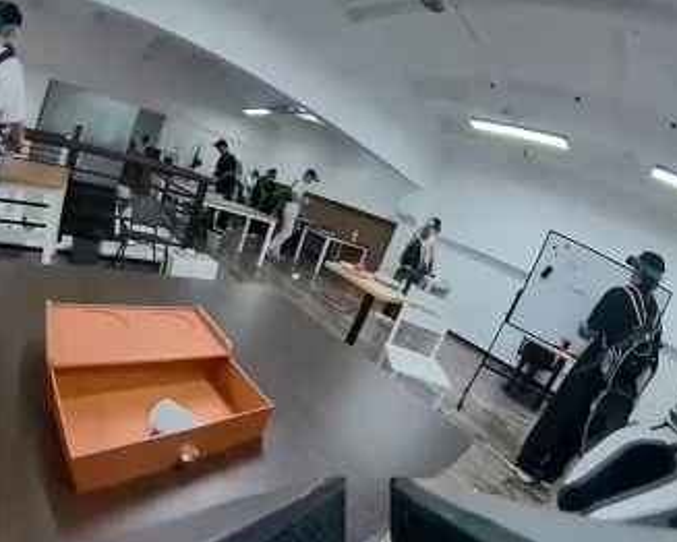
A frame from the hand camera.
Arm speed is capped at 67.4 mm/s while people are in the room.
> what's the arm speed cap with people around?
67.4 mm/s
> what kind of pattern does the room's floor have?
wood-plank look
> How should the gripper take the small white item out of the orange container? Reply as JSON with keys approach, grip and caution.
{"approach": "from above, through the open top", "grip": "gentle pinch on its sides", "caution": "don't hit the container walls or the raised lid"}
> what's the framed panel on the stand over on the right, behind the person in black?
It's a whiteboard on a stand.
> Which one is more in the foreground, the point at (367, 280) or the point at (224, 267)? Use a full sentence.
Depth-wise, of the point at (367, 280) and the point at (224, 267), the nearer is the point at (367, 280).
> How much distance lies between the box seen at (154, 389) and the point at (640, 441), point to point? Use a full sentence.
From the box seen at (154, 389) to the point at (640, 441) it is 1.9 ft.
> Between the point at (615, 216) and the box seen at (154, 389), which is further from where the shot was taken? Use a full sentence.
Between the box seen at (154, 389) and the point at (615, 216), the greater distance from the camera belongs to the point at (615, 216).
